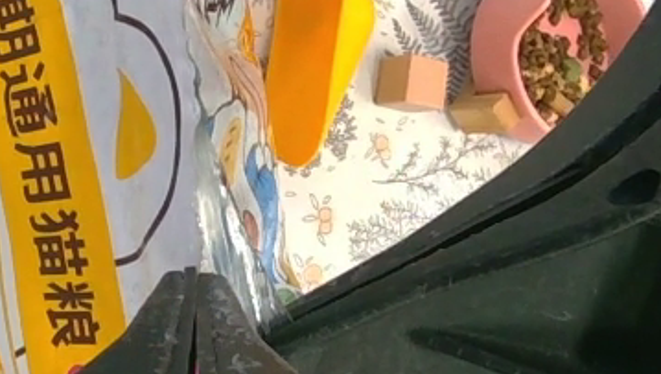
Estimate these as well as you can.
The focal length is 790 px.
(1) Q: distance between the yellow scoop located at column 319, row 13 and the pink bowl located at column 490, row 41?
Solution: 13.1cm
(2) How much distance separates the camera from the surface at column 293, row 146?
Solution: 43.4cm
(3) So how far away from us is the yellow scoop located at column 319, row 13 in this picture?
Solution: 43.8cm
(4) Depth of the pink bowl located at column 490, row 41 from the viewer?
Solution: 51.7cm
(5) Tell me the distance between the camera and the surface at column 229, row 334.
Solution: 10.7cm
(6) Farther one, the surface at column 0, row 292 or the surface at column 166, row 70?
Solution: the surface at column 0, row 292
